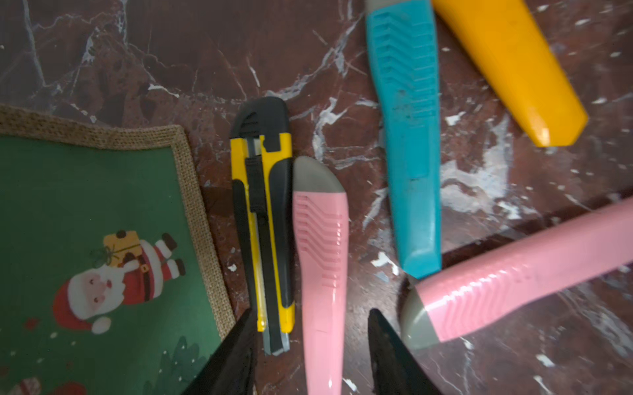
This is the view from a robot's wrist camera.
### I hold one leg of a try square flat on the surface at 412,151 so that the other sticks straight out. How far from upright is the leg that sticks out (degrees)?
3

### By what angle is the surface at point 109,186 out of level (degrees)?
88

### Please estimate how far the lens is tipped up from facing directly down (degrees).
13

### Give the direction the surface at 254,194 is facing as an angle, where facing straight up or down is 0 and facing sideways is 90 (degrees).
3

